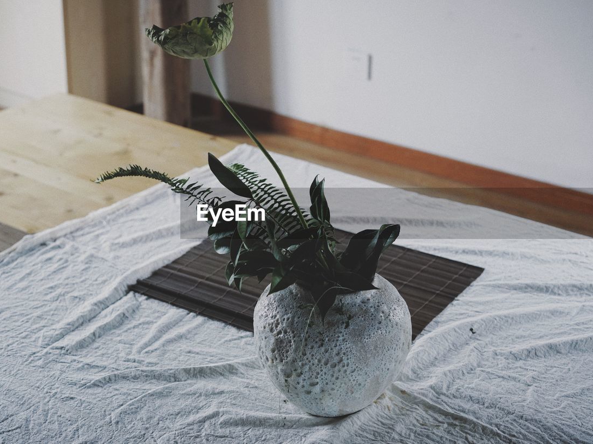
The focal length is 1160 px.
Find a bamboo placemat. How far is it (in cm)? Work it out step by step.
Location: (238, 308)
Edges: (130, 289), (479, 275)
Span in the image = √((479 − 130)² + (289 − 275)²) = 349 px
Real span ≈ 48.1 cm
Depth = focal length × real span / span in the image = 1160 × 48.1 / 349 = 159.9 cm
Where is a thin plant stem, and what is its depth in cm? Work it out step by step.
Location: (256, 143)
Edges: (202, 60), (308, 225)
Span in the image = √((308 − 202)² + (225 − 60)²) = 196 px
Real span ≈ 20.6 cm
Depth = focal length × real span / span in the image = 1160 × 20.6 / 196 = 121.9 cm
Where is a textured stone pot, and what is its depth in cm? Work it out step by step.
Location: (333, 346)
Edges: (257, 352), (411, 340)
Span in the image = √((411 − 257)² + (352 − 340)²) = 154 px
Real span ≈ 17.1 cm
Depth = focal length × real span / span in the image = 1160 × 17.1 / 154 = 128.8 cm
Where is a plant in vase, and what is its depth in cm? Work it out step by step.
Location: (304, 263)
Edges: (168, 28), (371, 402)
Span in the image = √((371 − 168)² + (402 − 28)²) = 426 px
Real span ≈ 47.0 cm
Depth = focal length × real span / span in the image = 1160 × 47.0 / 426 = 128.0 cm
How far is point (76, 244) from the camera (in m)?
1.703
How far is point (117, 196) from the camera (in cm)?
189.3
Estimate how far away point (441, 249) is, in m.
1.702
